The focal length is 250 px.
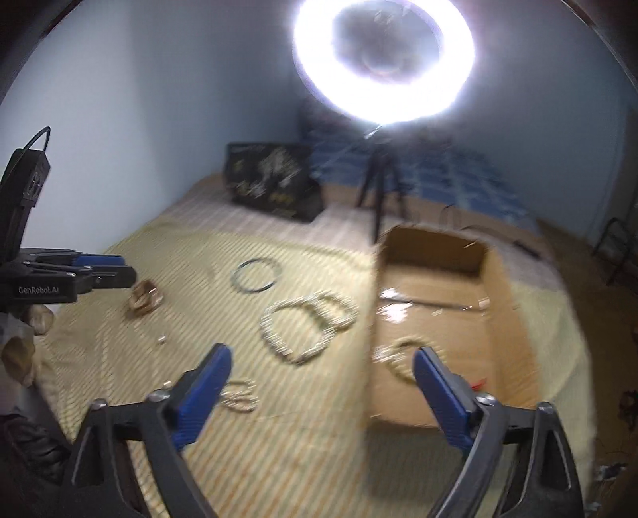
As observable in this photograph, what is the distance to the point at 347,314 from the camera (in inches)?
11.93

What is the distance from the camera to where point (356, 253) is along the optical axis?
382 mm

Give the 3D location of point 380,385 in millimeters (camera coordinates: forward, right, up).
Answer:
(227, 61, -109)

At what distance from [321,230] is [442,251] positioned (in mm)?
215

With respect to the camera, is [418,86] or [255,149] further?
[255,149]

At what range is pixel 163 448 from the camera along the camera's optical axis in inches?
1.69

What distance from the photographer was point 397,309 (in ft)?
0.979

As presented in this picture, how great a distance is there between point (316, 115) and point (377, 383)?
116.2 cm

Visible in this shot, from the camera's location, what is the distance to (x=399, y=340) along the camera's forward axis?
0.262 metres

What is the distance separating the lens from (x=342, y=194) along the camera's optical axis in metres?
0.555

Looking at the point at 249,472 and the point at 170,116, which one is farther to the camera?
the point at 170,116

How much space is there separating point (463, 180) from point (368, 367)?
0.794m

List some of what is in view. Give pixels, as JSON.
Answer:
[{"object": "pearl necklace", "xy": [307, 326]}, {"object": "bead bracelet", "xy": [398, 354]}]

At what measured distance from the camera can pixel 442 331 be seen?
0.881 feet

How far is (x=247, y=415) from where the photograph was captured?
0.693 feet

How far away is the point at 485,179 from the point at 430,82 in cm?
73.5

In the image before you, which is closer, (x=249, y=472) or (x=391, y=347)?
(x=249, y=472)

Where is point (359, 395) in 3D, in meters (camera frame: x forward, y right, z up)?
(0.226, 0.039, -0.119)
